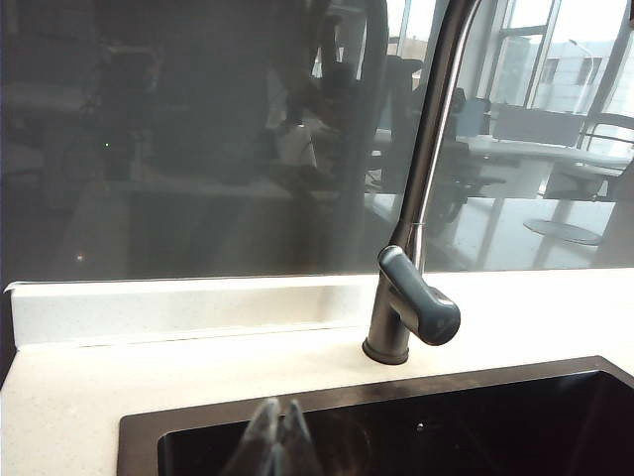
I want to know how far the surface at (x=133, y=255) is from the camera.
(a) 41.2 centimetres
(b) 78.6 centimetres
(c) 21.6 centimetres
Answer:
(a)
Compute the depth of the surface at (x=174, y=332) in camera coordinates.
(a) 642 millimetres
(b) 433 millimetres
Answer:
(b)
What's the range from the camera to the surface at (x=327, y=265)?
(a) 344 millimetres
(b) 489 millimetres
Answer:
(b)
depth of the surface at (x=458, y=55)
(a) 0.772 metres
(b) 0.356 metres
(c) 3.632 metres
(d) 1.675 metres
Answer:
(b)
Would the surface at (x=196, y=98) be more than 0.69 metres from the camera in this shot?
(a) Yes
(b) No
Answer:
(b)
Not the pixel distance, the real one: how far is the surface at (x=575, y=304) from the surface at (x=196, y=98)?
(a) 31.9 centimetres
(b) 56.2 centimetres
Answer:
(b)
